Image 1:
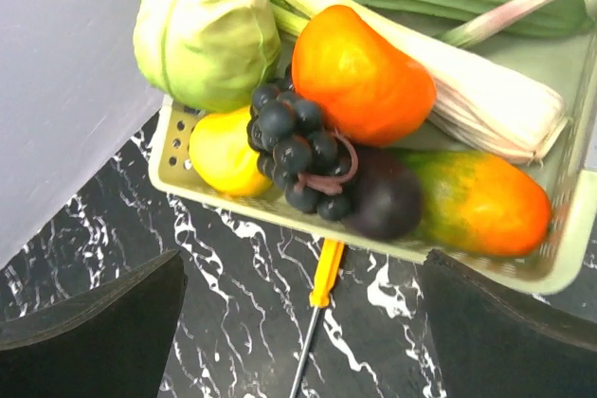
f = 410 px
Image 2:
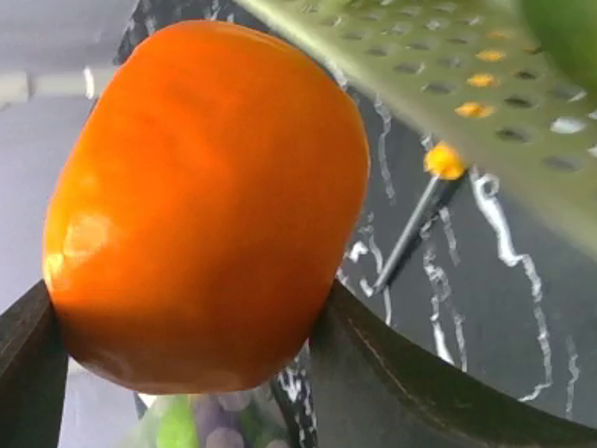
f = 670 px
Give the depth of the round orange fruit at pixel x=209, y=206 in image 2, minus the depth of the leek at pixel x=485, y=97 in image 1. -13.6 centimeters
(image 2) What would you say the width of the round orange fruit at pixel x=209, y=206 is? 5.2 centimeters
